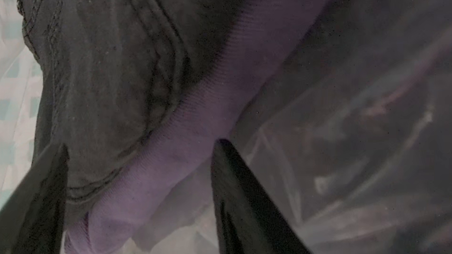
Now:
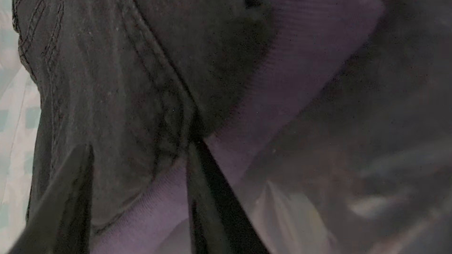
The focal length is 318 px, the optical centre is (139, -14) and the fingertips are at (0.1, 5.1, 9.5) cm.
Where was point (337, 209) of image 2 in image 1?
[320, 152]
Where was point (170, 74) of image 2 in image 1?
[163, 23]
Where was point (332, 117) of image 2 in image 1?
[315, 63]
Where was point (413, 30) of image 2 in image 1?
out of view
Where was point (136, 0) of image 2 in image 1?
out of view
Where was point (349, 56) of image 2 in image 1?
out of view
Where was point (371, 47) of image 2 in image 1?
out of view
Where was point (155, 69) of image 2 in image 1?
[149, 20]
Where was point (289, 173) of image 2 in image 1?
[277, 124]
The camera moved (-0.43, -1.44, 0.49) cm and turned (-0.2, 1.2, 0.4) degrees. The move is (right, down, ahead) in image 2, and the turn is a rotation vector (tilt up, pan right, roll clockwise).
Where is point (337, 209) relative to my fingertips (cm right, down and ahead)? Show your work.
In image 1: (320, 152)
Lens distortion: small
With the camera's turn undone = (320, 152) rotated by (0.2, -1.2, -0.4) degrees = (312, 147)
Parallax in y = 147 - 209 = -62 px
Pixels from centre = 147 - (-14) = 161 px
Depth = (focal length * move down - pixels from centre * move ahead) / parallax = (318 * (-1.44) - 161 * 0.49) / (-62) = (-457.92 - 78.89) / (-62) = -536.81 / (-62) = 8.7 cm
Right of the camera ≈ 5.4 cm
Down from the camera ≈ 5.7 cm
Offset = (right, down, depth) - fingertips = (5.4, 5.7, 8.7) - (0.1, 5.1, 9.5) = (5.3, 0.6, -0.8) cm
Between the fingers? no
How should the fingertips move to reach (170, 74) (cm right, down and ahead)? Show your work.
In image 1: (163, 23)
Lens distortion: small
With the camera's turn undone = (163, 23) rotated by (0.2, -1.2, -0.4) degrees = (157, 22)
Parallax in y = 22 - 74 = -52 px
Pixels from centre = 22 - (-14) = 36 px
Depth = (focal length * move down - pixels from centre * move ahead) / parallax = (318 * (-1.44) - 36 * 0.49) / (-52) = (-457.92 - 17.64) / (-52) = -475.56 / (-52) = 9.1 cm
Right of the camera = (x - centre x) * depth / focal length = (170 - 139) * 9.1 / 318 = 0.9 cm
Down from the camera = (y - centre y) * depth / focal length = (74 - (-14)) * 9.1 / 318 = 2.5 cm
Offset = (right, down, depth) - fingertips = (0.9, 2.5, 9.1) - (0.1, 5.1, 9.5) = (0.8, -2.6, -0.4) cm
Between the fingers? no
